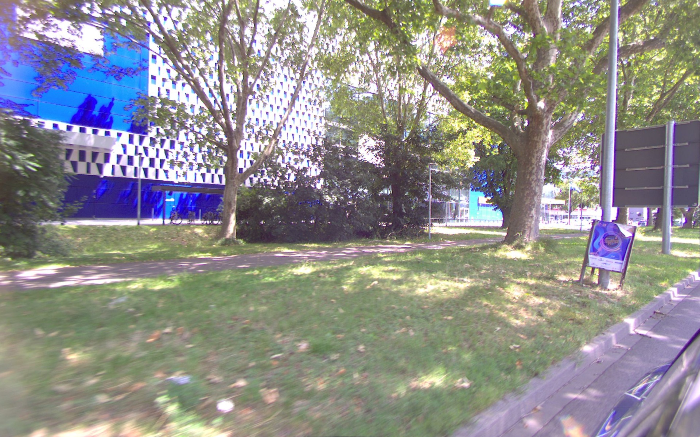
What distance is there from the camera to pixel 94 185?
25.3m

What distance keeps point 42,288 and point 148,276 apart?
1.85 meters

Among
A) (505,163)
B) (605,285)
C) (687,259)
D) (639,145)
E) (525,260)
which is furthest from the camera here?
(505,163)

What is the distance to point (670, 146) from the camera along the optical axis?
14013 millimetres

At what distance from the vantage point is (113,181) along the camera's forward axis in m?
26.0

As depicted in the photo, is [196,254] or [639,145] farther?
[639,145]

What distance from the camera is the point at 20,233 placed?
14087 millimetres

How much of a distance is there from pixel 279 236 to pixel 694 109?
3110 centimetres

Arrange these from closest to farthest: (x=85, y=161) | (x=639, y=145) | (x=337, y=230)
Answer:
(x=639, y=145) < (x=337, y=230) < (x=85, y=161)

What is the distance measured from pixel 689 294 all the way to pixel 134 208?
1177 inches

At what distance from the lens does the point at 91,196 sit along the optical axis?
82.6 ft

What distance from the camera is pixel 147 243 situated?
63.6ft

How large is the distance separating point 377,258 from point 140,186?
23.4 metres

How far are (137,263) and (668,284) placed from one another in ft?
44.1

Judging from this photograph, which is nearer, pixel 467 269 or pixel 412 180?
pixel 467 269

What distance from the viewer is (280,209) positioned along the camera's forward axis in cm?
2110

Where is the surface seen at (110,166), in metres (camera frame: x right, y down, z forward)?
(-16.78, -3.32, 25.87)

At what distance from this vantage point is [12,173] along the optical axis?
490 inches

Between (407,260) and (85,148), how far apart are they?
82.7 ft

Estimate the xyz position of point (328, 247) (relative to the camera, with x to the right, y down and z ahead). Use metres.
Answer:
(-0.79, 1.44, 16.65)

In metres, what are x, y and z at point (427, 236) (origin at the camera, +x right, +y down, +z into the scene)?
(5.00, 1.32, 21.88)

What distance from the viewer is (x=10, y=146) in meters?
11.1

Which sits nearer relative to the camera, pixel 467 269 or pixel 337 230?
pixel 467 269
